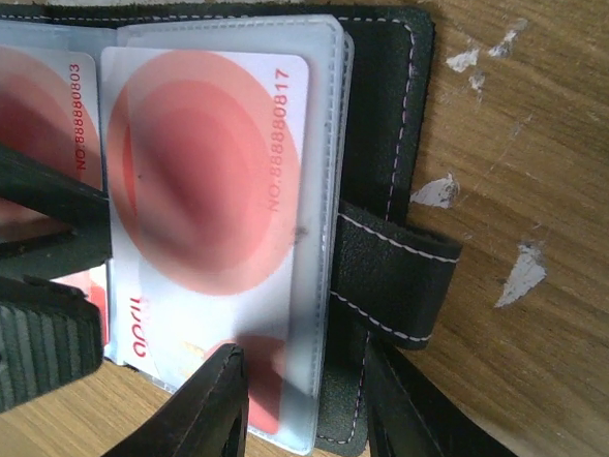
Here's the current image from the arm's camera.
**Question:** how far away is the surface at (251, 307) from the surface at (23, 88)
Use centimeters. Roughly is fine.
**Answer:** I get 8 cm.

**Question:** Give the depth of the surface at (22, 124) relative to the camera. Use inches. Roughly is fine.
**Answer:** 4 in, roughly.

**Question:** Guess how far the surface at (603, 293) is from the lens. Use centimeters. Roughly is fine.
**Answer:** I'd estimate 8 cm.

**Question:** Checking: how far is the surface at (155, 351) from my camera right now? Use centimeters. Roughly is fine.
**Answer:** 11 cm from the camera.

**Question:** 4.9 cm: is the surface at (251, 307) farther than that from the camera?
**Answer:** yes

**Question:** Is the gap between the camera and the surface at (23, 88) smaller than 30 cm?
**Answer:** yes

